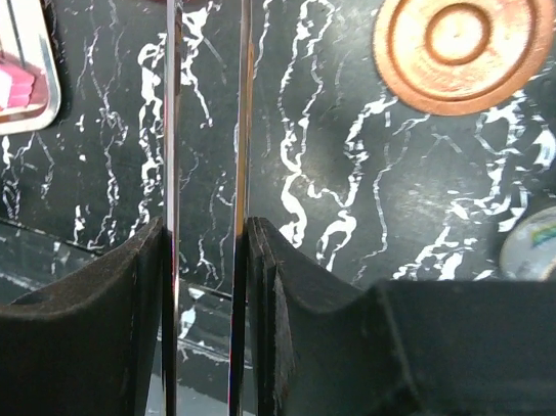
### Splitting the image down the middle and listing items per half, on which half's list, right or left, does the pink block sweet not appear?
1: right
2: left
1

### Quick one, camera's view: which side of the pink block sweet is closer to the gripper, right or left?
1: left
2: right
2

